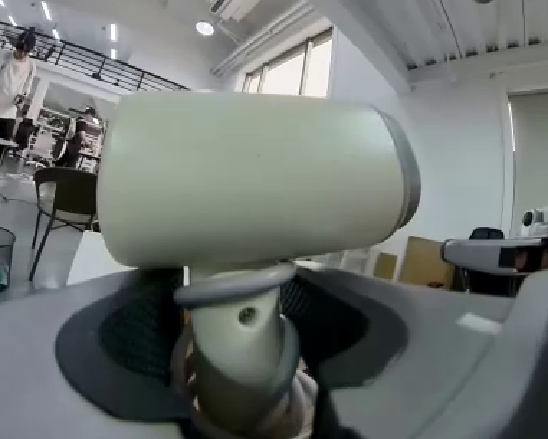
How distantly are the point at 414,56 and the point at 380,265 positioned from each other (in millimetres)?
2412

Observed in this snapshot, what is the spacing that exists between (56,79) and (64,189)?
5.900m

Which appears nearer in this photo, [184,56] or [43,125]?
[43,125]

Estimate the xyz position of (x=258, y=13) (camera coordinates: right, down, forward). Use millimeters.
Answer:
(-200, -5348, 4094)

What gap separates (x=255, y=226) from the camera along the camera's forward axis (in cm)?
6.7

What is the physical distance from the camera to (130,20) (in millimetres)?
3761

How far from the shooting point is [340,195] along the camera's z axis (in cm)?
7.1

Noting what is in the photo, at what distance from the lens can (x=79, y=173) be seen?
86.8cm

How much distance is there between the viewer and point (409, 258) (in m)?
2.288

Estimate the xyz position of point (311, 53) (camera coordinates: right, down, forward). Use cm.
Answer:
(97.9, -355.9, 392.4)

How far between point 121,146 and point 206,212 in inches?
1.25

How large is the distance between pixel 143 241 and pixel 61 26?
876.1cm

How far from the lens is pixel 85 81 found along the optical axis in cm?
359.0

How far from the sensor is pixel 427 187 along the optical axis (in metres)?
2.204

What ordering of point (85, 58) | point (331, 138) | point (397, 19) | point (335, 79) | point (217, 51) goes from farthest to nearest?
point (217, 51)
point (85, 58)
point (335, 79)
point (397, 19)
point (331, 138)

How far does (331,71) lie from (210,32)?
12.777 feet

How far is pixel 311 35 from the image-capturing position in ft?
12.497

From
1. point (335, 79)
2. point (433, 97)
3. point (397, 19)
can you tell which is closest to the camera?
point (397, 19)

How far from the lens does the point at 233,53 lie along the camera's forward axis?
197.50 inches

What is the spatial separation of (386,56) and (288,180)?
2.514 m

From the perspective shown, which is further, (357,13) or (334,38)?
(334,38)

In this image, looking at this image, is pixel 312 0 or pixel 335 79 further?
pixel 335 79

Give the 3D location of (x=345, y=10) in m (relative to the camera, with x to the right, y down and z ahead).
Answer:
(0.661, -1.571, 1.205)
